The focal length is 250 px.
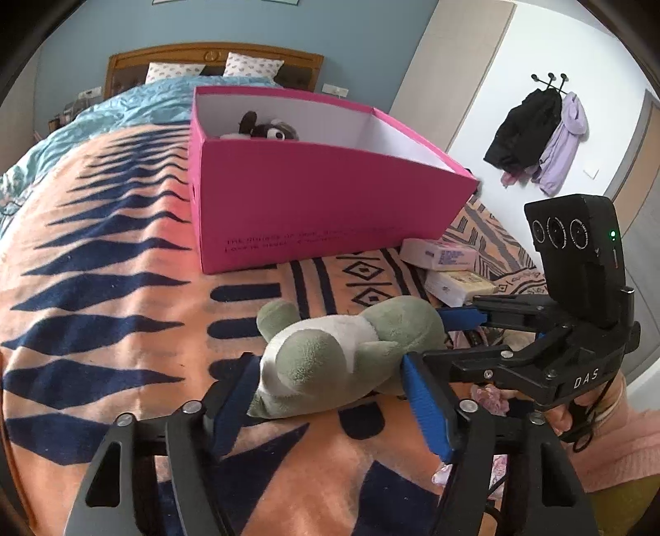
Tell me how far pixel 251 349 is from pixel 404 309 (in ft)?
0.317

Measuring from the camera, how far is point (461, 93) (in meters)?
1.321

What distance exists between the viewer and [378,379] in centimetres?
11.4

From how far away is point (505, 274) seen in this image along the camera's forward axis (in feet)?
1.133

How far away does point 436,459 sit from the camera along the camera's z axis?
0.448 feet

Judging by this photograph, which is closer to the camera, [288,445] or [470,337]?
[288,445]

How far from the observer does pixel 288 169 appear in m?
0.138

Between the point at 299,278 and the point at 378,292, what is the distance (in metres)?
0.071

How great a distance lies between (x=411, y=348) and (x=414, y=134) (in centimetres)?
32.3

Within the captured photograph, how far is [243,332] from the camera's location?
0.159 metres

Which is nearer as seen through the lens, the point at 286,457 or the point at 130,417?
the point at 130,417

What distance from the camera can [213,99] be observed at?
0.748 feet

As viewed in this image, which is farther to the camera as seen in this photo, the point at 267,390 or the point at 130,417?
the point at 267,390

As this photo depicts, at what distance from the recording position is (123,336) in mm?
120

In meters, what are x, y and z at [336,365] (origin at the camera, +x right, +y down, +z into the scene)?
(0.002, 0.030, 0.100)

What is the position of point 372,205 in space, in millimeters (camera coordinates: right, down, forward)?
(33, -69, 198)

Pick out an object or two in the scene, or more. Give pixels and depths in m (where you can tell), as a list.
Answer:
- bed blanket (103, 288)
- plush toy (342, 354): 0.103 m
- box (322, 198): 0.169 m

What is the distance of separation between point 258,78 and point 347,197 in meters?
1.760
